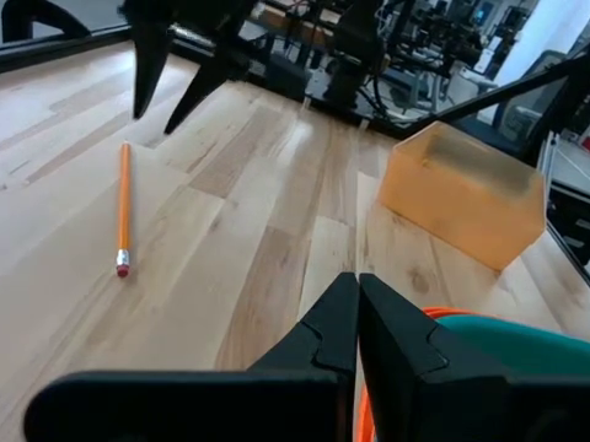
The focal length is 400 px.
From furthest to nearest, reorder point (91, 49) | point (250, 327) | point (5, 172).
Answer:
point (91, 49)
point (5, 172)
point (250, 327)

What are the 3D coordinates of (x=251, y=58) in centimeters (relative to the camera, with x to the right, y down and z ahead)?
(-3.4, -12.9, 32.0)

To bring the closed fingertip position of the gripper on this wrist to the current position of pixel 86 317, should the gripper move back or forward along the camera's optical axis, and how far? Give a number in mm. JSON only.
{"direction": "forward", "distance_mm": 131}

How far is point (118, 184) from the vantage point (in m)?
0.340

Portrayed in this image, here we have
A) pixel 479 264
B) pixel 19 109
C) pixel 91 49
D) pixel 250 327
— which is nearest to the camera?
pixel 250 327

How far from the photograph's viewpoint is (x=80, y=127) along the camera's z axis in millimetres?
390

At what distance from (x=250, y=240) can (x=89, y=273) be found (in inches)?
4.69

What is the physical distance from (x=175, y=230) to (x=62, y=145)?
137 millimetres

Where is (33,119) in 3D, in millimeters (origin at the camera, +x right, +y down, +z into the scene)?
(-235, -91, 377)

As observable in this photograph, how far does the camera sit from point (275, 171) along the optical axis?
45.1 centimetres

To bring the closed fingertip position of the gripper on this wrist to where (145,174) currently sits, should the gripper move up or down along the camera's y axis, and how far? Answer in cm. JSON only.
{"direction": "up", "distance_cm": 6.0}

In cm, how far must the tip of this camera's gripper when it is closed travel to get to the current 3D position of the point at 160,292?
19.4

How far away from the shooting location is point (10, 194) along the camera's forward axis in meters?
0.296

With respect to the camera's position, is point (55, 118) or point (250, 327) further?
point (55, 118)

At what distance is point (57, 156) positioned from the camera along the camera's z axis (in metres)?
0.345

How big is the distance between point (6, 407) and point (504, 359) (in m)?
0.236

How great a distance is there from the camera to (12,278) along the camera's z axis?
9.69 inches

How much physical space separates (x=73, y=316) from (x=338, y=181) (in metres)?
0.326

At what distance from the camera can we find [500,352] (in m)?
0.184

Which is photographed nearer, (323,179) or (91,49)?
(323,179)

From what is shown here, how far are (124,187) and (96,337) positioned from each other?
0.145 metres

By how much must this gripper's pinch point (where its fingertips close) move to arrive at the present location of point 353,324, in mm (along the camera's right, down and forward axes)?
(-8, -1, -35)

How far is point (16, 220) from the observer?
280 mm

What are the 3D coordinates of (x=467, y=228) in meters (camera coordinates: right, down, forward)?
(0.194, 0.009, 0.432)

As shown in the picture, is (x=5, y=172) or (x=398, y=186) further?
(x=398, y=186)

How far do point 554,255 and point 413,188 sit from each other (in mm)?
245

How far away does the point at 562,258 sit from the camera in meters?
0.517
